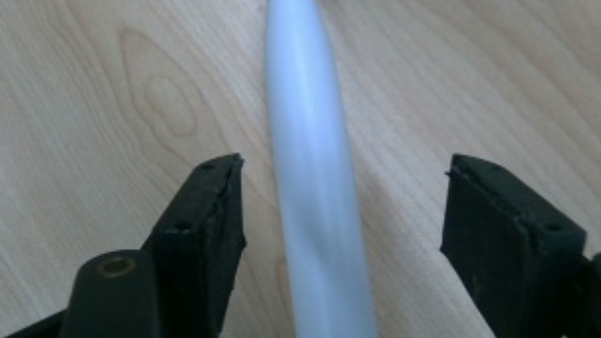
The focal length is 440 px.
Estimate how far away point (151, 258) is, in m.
0.069
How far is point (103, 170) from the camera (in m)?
0.150
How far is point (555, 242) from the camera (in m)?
0.068
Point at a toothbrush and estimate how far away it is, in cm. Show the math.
Location: (318, 196)
Edges: (275, 165), (349, 155)
Apparent size = sqrt((349 - 275)^2 + (165 - 155)^2) = 75 px
Physical size: about 2.3 cm
Depth = focal length * physical size / apparent size = 440 * 2.3 / 75 = 13.5 cm
